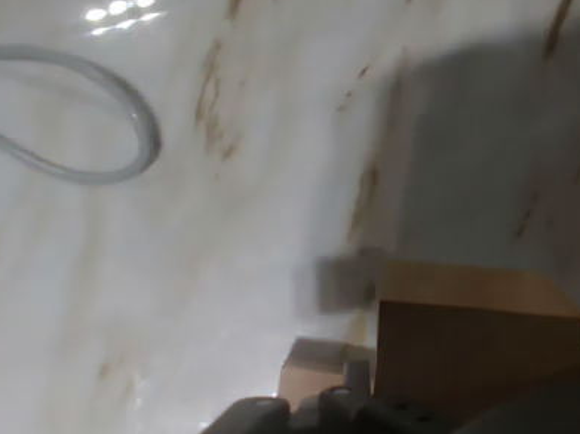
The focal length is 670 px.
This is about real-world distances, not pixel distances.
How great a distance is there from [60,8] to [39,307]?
0.180m

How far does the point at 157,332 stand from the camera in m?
0.392

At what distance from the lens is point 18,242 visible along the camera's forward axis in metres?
0.403

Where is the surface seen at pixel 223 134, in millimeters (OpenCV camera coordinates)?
(-40, -50, 408)

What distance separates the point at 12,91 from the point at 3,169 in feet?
0.157

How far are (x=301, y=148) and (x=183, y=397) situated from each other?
15.9cm

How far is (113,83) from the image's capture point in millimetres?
413

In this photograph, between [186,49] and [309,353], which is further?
[186,49]

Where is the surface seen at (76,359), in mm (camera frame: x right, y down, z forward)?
(-120, 80, 392)

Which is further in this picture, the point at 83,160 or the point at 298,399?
the point at 83,160

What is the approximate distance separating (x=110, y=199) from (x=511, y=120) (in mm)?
245

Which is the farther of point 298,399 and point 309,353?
point 309,353

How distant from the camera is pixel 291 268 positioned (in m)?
0.395

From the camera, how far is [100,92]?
0.414 meters

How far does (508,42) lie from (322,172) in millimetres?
143

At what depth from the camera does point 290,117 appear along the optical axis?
40.8 centimetres

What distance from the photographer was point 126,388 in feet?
1.273

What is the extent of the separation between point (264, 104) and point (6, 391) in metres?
0.219

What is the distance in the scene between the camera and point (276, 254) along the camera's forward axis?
0.396 meters

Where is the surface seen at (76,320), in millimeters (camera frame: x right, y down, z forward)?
(-121, 59, 395)

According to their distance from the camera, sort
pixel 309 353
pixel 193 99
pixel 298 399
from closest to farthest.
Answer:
pixel 298 399, pixel 309 353, pixel 193 99

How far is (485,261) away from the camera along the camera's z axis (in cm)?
39.1

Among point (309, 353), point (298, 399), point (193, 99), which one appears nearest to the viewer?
point (298, 399)
